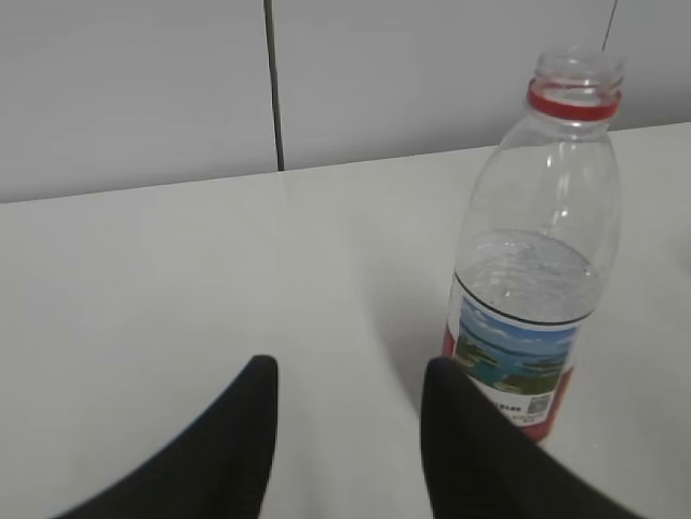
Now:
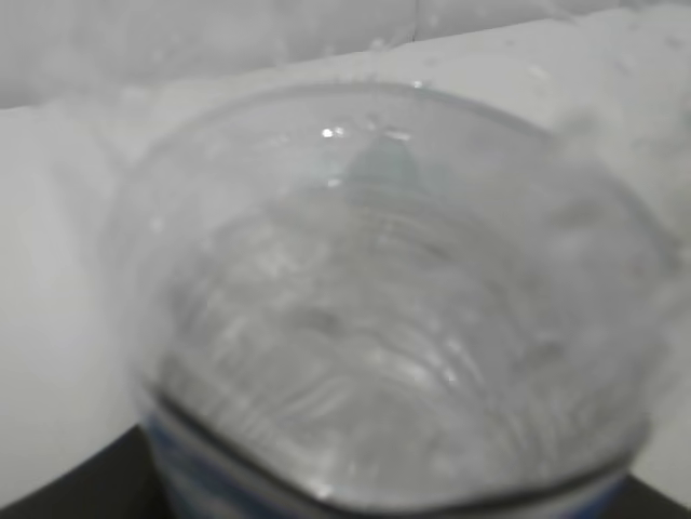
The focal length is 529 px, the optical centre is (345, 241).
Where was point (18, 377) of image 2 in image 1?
[349, 316]
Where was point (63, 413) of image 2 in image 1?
[370, 335]
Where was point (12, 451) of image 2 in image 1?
[352, 346]
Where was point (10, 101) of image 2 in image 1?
[313, 161]
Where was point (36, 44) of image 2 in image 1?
[334, 131]
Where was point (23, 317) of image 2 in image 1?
[345, 289]
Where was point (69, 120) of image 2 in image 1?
[348, 179]
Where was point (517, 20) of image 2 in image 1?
[681, 114]
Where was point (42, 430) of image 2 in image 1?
[363, 340]
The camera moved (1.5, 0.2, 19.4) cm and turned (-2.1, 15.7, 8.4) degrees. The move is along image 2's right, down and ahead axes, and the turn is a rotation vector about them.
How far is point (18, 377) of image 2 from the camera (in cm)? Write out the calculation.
Match in image 1: (349, 316)
Lens distortion: small
With the camera's turn undone = (349, 316) rotated by (2.1, -15.7, -8.4) degrees = (212, 308)
Shift in x = 212 - 18 = 194 px
Pixels from centre = 212 - 345 = -133 px
Depth = (focal length · move right - pixels from centre · move ahead) / shift = (529 · 1.5 - (-133) · 19.4) / 194 = (793.5 - (-2580.2)) / 194 = 3373.7 / 194 = 17.4 cm
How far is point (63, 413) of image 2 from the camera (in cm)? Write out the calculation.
Match in image 1: (370, 335)
Lens distortion: small
With the camera's turn undone = (370, 335) rotated by (2.1, -15.7, -8.4) degrees = (236, 323)
Shift in x = 236 - 63 = 173 px
Pixels from centre = 236 - 345 = -109 px
Depth = (focal length · move right - pixels from centre · move ahead) / shift = (529 · 1.5 - (-109) · 19.4) / 173 = (793.5 - (-2114.6)) / 173 = 2908.1 / 173 = 16.8 cm
